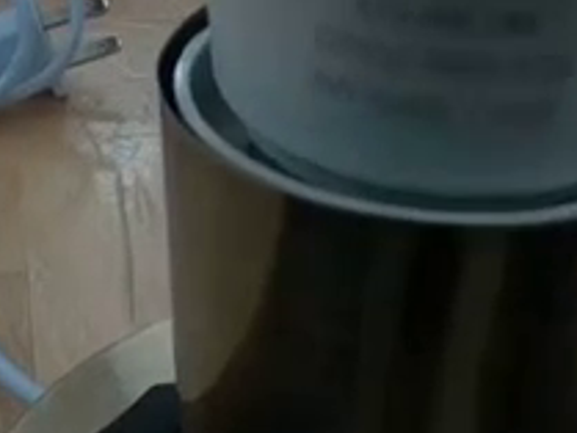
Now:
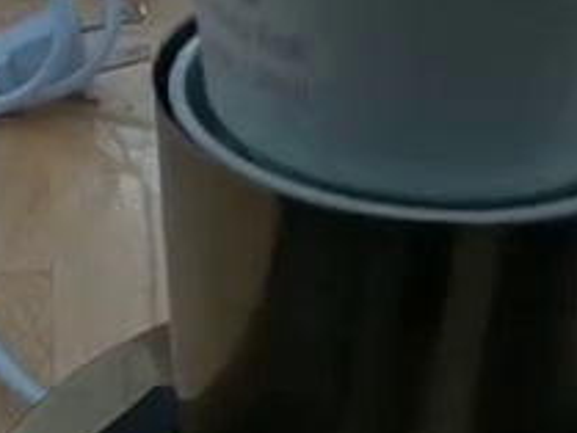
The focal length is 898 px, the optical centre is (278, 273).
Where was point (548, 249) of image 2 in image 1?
on the gripper
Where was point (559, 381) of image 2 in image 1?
on the gripper
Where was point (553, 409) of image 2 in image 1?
on the gripper
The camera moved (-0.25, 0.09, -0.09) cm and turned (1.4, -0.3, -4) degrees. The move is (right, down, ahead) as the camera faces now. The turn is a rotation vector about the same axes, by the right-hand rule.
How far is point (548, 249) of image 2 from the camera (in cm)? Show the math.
In image 1: it moves with the camera, so can't triangulate
Estimated depth ≈ 6.1 cm
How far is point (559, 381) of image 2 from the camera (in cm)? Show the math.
In image 1: it moves with the camera, so can't triangulate
Estimated depth ≈ 6.9 cm
